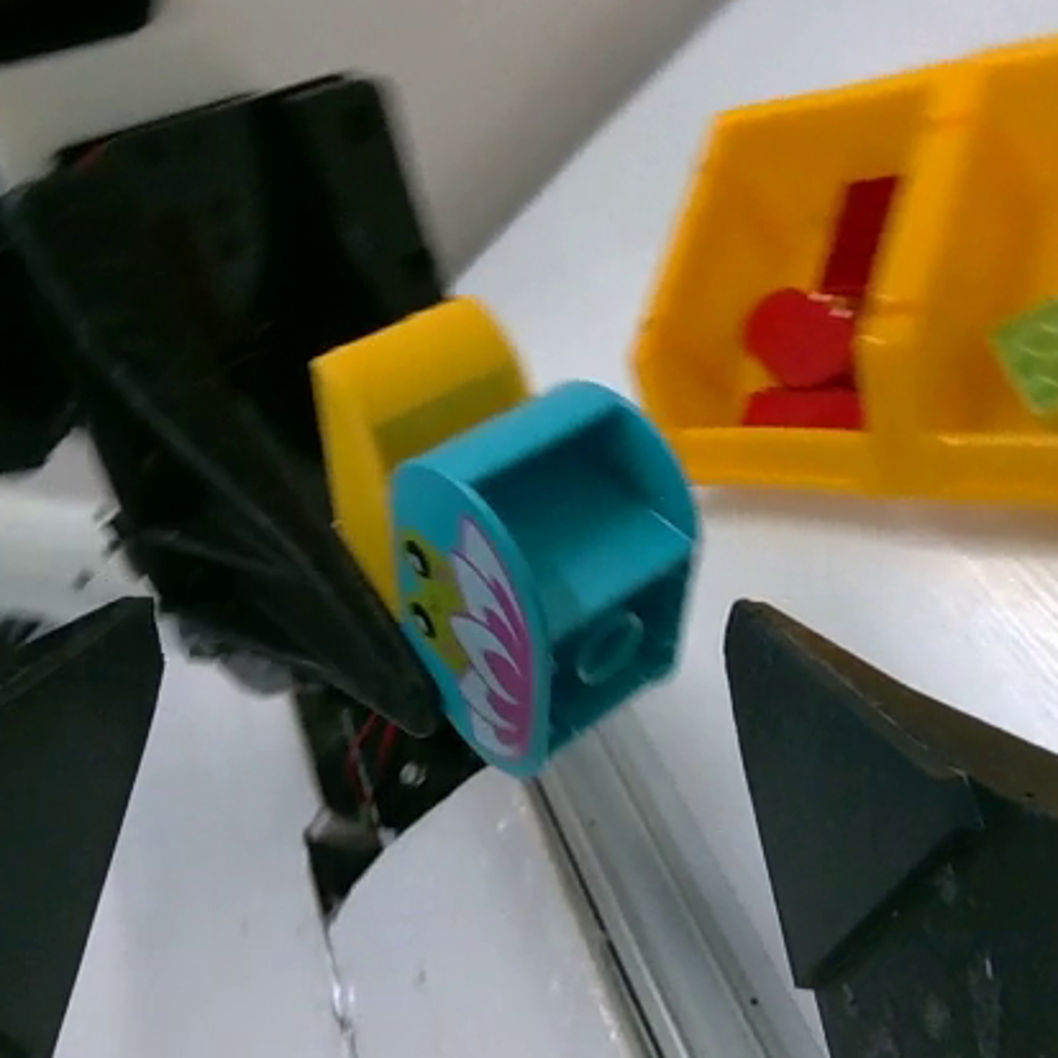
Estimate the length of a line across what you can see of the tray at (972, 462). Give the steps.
Physical size ≈ 18.3 cm
Edge pixels: (952, 62), (952, 503)
Size in pixels = 503 - 62 = 441 px
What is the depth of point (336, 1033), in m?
0.508
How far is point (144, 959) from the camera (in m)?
0.632
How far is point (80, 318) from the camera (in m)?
0.185
